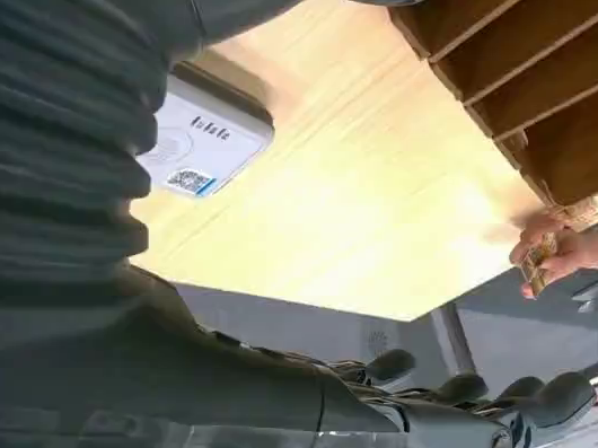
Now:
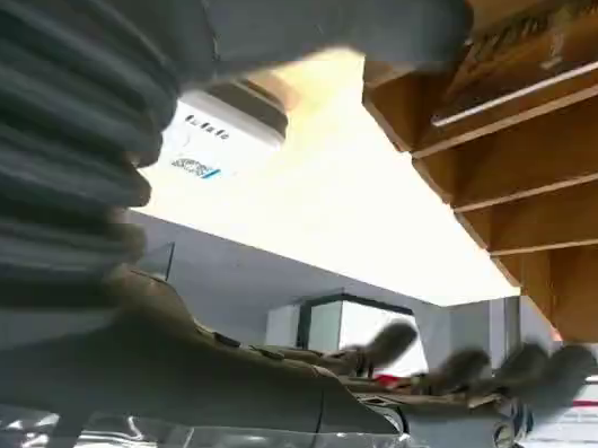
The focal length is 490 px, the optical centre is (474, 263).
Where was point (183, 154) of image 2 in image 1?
[183, 166]
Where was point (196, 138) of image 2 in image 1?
[199, 144]
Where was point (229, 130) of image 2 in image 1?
[230, 128]
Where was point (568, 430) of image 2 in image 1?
out of view
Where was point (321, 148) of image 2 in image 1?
[298, 146]
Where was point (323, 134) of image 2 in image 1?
[301, 130]
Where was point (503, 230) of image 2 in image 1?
[500, 119]
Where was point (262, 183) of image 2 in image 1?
[242, 201]
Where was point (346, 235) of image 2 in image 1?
[318, 249]
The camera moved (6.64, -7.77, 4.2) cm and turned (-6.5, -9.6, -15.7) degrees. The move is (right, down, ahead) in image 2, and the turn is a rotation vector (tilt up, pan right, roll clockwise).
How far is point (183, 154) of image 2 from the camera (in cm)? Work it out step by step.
Match in image 1: (183, 166)
Lens distortion: small
Corrected for the turn = (183, 166) rotated by (6.5, 9.6, 15.7) degrees = (318, 55)
Disparity in x = 318 - 183 = 135 px
Pixels from centre = 318 - 474 = -156 px
Depth = (focal length · move right - pixels from centre · move ahead) / disparity = (490 · 6.64 - (-156) · 4.2) / 135 = (3253.6 - (-655.2)) / 135 = 3908.8 / 135 = 29.0 cm
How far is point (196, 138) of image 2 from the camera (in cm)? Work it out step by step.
Match in image 1: (199, 144)
Lens distortion: small
Corrected for the turn = (199, 144) rotated by (6.5, 9.6, 15.7) degrees = (336, 36)
Disparity in x = 336 - 196 = 140 px
Pixels from centre = 336 - 474 = -138 px
Depth = (focal length · move right - pixels from centre · move ahead) / disparity = (490 · 6.64 - (-138) · 4.2) / 140 = (3253.6 - (-579.6)) / 140 = 3833.2 / 140 = 27.4 cm
